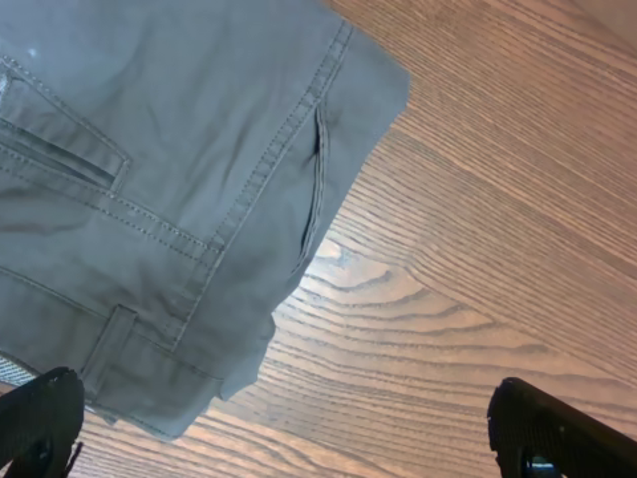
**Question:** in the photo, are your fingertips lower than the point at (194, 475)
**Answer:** No.

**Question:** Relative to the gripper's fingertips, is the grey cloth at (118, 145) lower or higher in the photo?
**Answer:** In the photo, the grey cloth at (118, 145) appears higher than the gripper's fingertips.

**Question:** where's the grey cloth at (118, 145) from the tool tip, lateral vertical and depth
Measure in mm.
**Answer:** About 84 mm left, 21 mm up and 140 mm forward.

